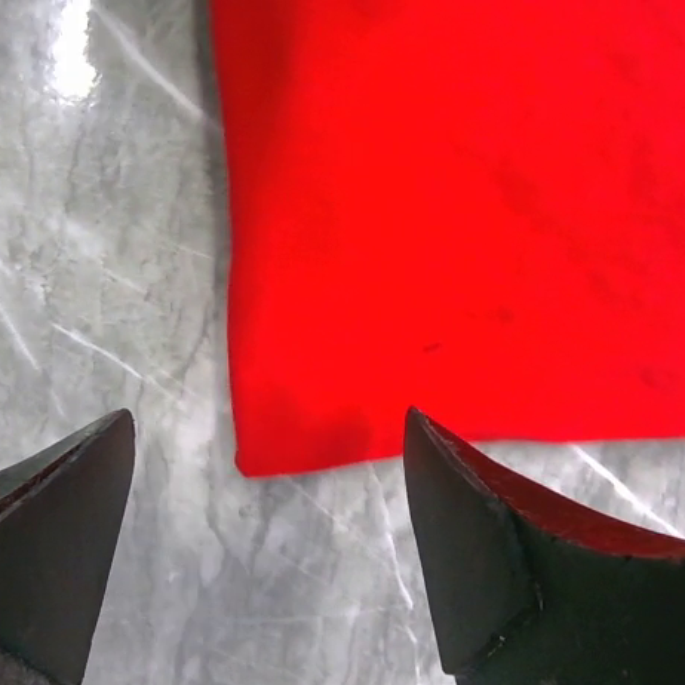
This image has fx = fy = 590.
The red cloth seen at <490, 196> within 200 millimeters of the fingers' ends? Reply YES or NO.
YES
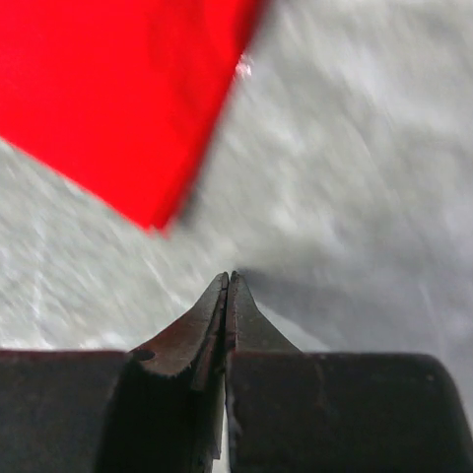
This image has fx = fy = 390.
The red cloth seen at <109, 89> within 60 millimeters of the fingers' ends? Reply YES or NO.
NO
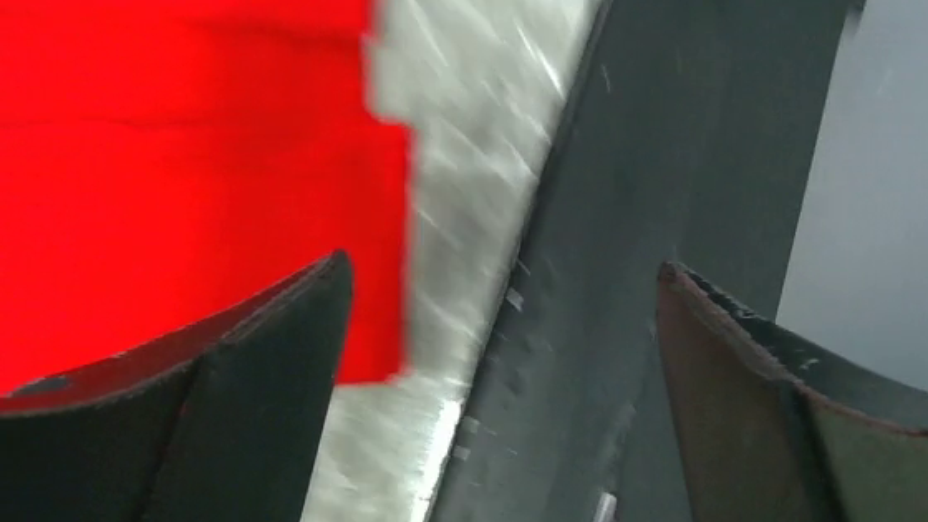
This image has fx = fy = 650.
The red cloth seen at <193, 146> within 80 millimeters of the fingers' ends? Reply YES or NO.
NO
